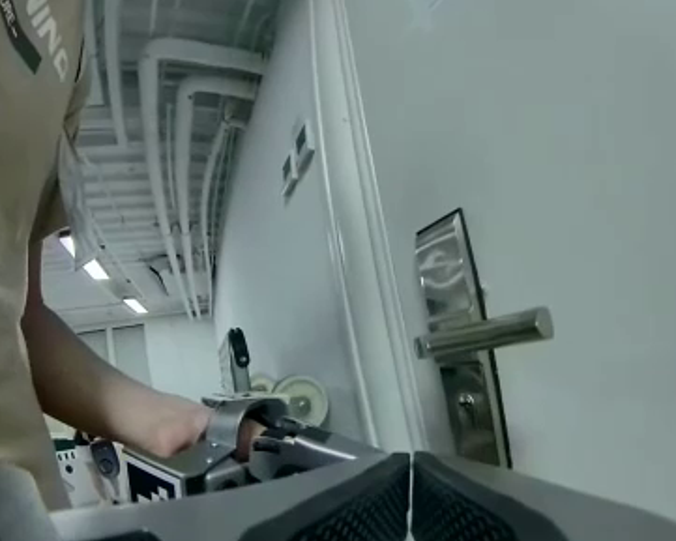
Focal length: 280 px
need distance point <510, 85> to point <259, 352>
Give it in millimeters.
1334 mm

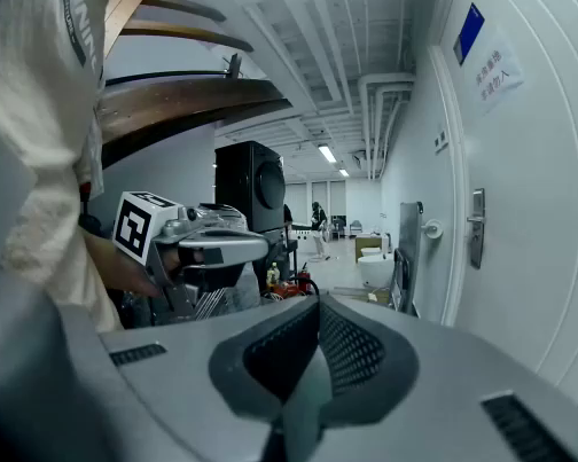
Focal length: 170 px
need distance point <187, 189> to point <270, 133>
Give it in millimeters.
1833 mm

